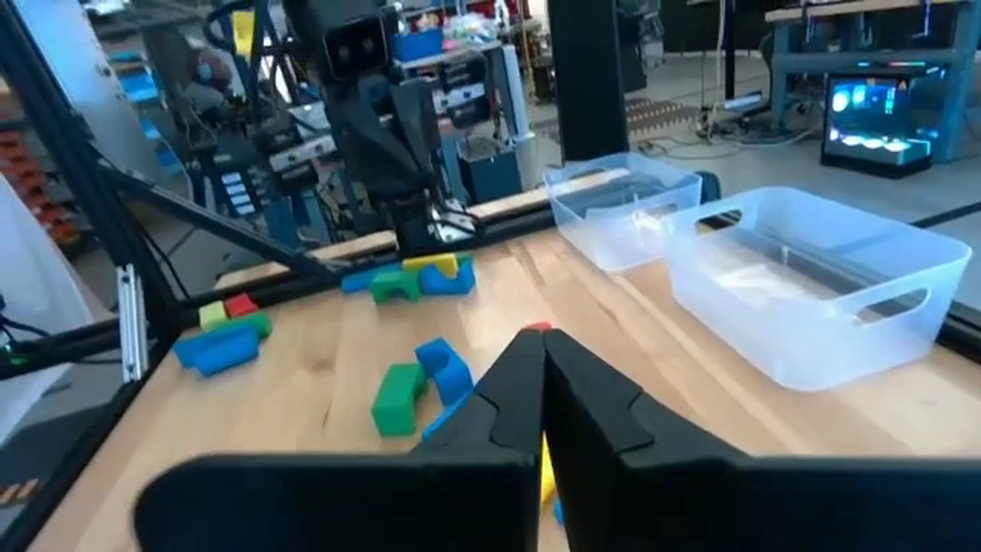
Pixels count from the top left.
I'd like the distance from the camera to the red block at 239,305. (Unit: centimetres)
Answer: 66.0 cm.
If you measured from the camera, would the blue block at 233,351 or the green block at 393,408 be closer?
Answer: The green block.
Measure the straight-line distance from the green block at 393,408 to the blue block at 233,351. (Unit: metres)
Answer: 0.274 m.
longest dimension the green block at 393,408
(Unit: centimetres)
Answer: 6.4 cm.
